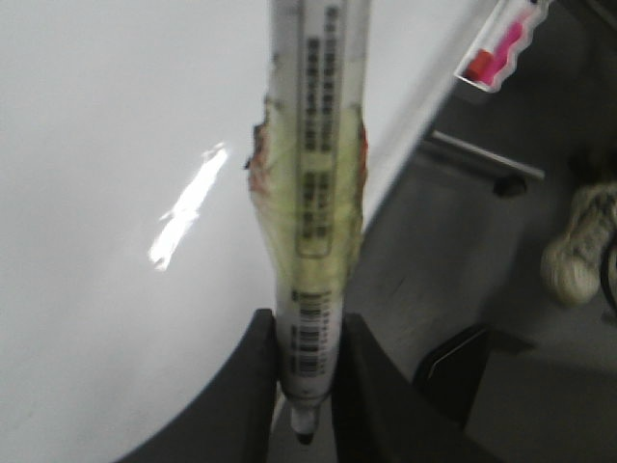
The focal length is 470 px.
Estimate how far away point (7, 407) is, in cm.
19.6
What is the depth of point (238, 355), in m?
0.090
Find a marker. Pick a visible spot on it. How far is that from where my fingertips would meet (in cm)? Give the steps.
Where the fingertips would meet: pixel (307, 347), depth ≈ 11.6 cm
Marker: pixel (314, 193), depth ≈ 7.4 cm
Forward = object depth − fingertip depth = 7.4 − 11.6 = -4.2 cm
Right of the fingertips ≈ 0.1 cm
Down from the fingertips ≈ -3.6 cm
Straight-line distance = √(forward² + right² + down²) = √((-4.2)² + 0.1² + (-3.6)²) = 5.5 cm
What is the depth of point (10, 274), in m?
0.208
